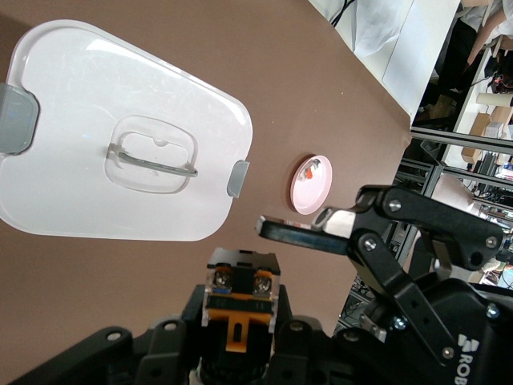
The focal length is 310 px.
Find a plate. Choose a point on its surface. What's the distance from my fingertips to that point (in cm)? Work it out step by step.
Where the fingertips would meet: at (239, 313), depth ~ 16.4 cm
Plate: at (310, 186), depth ~ 93.3 cm
Ahead = object depth - fingertip depth = 93.3 - 16.4 = 76.9 cm
Right of the fingertips ~ 16.5 cm
Down from the fingertips ~ -9.1 cm
Straight-line distance = sqrt(ahead**2 + right**2 + down**2) = sqrt(76.9**2 + 16.5**2 + (-9.1)**2) = 79.2 cm
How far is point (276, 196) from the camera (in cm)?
85.8
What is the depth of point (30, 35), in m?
0.298
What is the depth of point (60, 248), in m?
0.512
